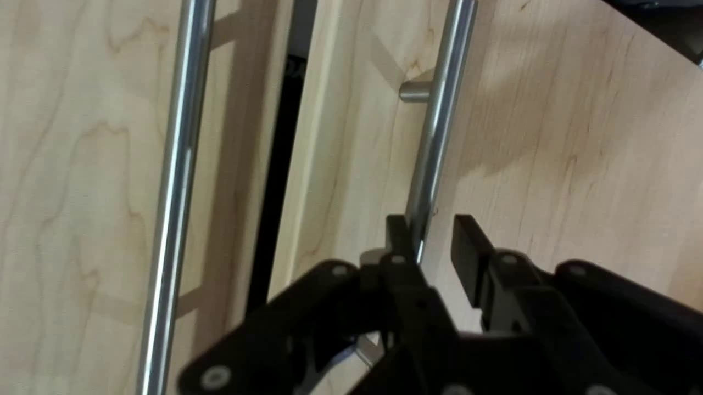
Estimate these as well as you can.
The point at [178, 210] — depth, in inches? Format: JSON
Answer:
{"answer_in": 6.0}
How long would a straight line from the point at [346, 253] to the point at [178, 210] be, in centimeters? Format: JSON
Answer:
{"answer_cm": 7.5}
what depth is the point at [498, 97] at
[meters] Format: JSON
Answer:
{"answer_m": 0.221}
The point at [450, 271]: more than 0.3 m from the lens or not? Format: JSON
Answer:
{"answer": false}
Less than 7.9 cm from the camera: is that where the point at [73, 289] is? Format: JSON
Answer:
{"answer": false}
